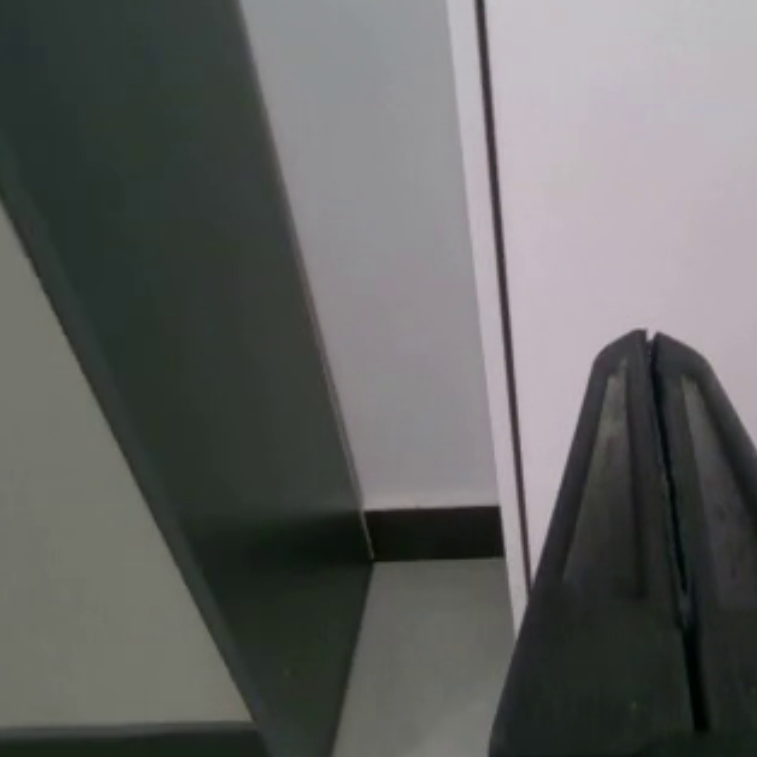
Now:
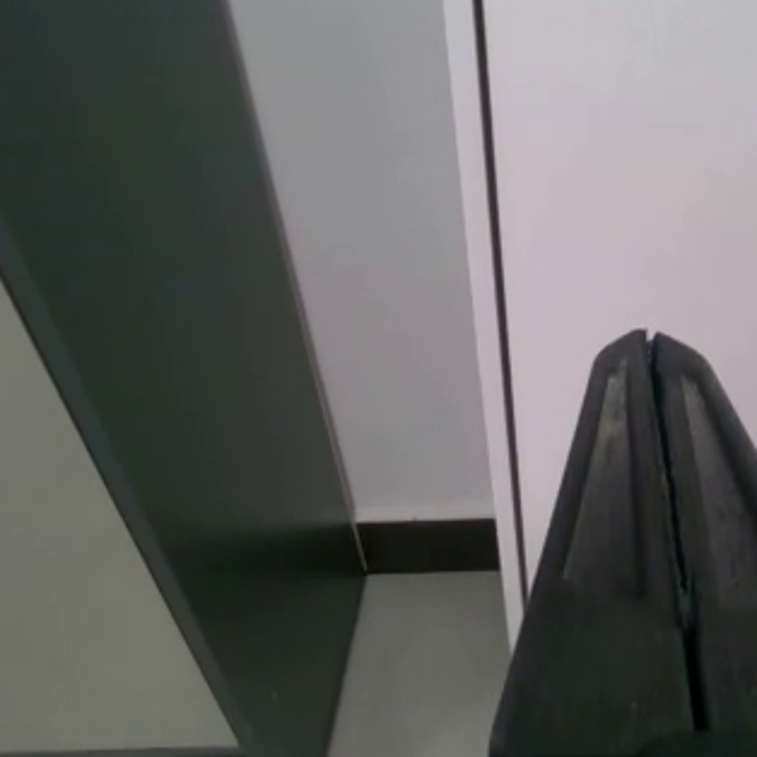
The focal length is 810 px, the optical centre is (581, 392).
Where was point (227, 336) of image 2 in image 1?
[239, 327]
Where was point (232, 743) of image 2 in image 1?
[246, 718]
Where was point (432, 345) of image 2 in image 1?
[437, 337]
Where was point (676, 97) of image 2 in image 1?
[669, 90]
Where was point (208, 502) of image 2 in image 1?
[223, 487]
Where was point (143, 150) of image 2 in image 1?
[158, 147]
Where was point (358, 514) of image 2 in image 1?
[365, 502]
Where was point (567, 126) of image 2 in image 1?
[566, 118]
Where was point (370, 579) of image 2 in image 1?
[377, 567]
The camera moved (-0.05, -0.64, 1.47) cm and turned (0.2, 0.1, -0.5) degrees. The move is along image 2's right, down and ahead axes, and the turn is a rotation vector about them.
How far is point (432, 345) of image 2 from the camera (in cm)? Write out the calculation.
Same point in image 1: (437, 337)
Lens distortion: small
Corrected for the turn = (437, 337) rotated by (-0.2, -0.1, 0.5) degrees = (436, 339)
Disparity in y = 339 - 345 = -6 px, too small to triangulate
Estimated depth ≈ 62.7 cm
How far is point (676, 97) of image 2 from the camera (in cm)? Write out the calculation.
Same point in image 1: (669, 90)
Lens distortion: small
Corrected for the turn = (669, 90) rotated by (-0.2, -0.1, 0.5) degrees = (670, 94)
Disparity in x = 670 - 676 = -6 px, too small to triangulate
Estimated depth ≈ 25.8 cm
